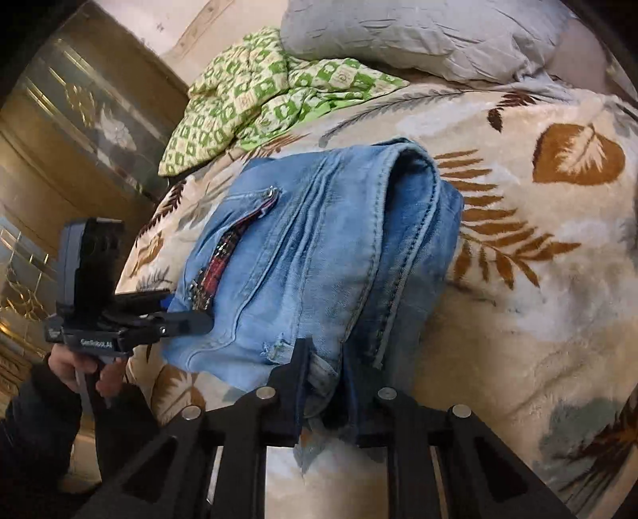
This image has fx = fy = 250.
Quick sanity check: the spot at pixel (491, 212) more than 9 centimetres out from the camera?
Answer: yes
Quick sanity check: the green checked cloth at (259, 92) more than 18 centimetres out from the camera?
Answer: yes
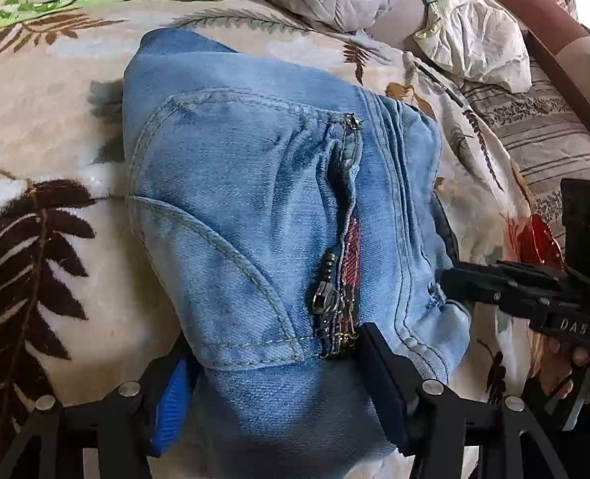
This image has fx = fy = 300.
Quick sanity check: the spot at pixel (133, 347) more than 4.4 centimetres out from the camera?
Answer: yes
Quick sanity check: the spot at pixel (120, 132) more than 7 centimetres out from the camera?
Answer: yes
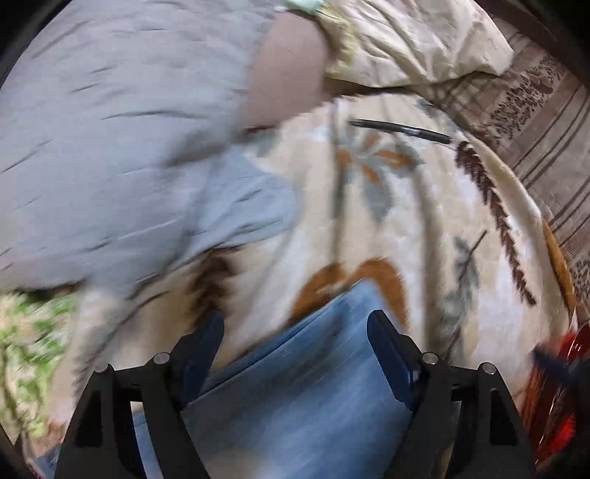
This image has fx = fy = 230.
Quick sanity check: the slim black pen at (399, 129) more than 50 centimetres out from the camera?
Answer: no
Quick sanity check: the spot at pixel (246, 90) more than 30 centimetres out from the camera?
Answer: no
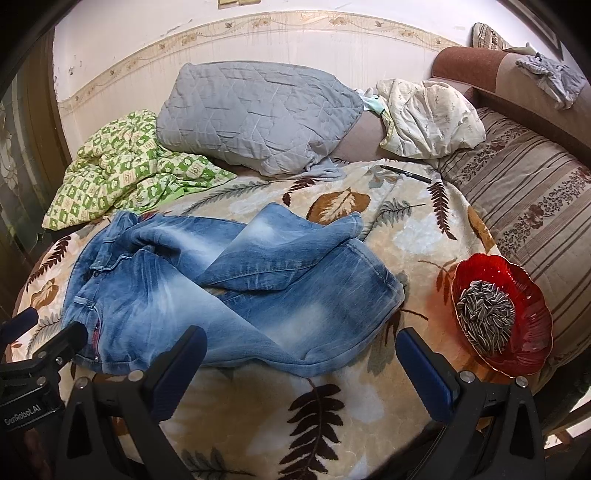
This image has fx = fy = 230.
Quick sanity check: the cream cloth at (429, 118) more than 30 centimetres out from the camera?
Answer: yes
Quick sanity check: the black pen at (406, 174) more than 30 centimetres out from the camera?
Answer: yes
